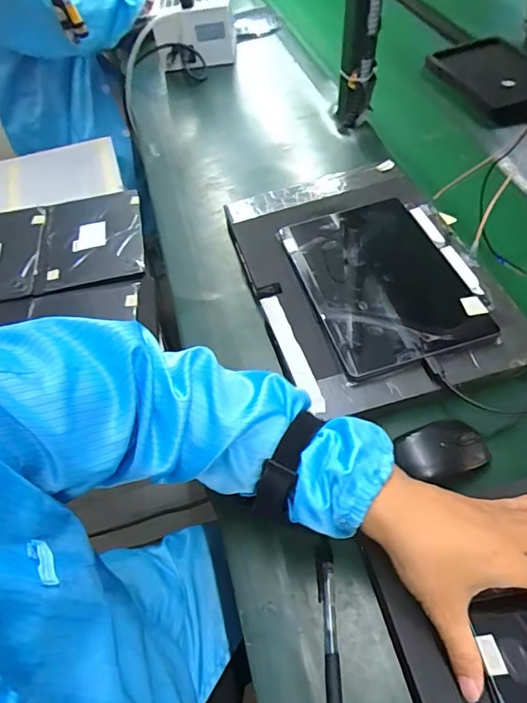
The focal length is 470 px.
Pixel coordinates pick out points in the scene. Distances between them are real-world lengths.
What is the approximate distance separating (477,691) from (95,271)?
0.73 metres

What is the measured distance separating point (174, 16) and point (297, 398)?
90.8cm

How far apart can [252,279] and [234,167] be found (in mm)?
300

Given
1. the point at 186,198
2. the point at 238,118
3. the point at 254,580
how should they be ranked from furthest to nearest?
1. the point at 238,118
2. the point at 186,198
3. the point at 254,580

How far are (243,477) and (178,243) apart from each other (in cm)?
42.1

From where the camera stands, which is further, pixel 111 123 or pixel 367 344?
pixel 111 123

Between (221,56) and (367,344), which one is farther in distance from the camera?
(221,56)

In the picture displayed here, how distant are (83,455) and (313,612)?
0.767 ft

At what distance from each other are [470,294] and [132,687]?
0.49 m

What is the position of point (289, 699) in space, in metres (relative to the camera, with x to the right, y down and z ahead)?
(0.020, 0.268, 0.345)

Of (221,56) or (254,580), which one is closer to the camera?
(254,580)

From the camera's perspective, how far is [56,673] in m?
0.27

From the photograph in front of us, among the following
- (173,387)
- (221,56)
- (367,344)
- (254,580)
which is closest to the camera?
(173,387)

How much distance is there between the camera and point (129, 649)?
1.141 ft

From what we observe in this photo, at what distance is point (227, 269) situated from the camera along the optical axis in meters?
0.65

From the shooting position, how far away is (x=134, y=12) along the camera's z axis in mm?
1014

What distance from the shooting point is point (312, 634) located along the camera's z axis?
1.217ft

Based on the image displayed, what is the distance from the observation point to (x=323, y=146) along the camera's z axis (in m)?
0.82

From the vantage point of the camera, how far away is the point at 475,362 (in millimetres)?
485

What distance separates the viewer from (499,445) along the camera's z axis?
448 millimetres

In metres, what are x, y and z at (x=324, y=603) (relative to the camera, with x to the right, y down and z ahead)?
(0.051, 0.210, 0.378)

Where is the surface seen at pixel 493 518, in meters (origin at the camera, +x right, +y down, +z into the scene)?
(0.171, 0.125, 0.344)

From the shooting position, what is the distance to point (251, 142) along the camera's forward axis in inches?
32.48
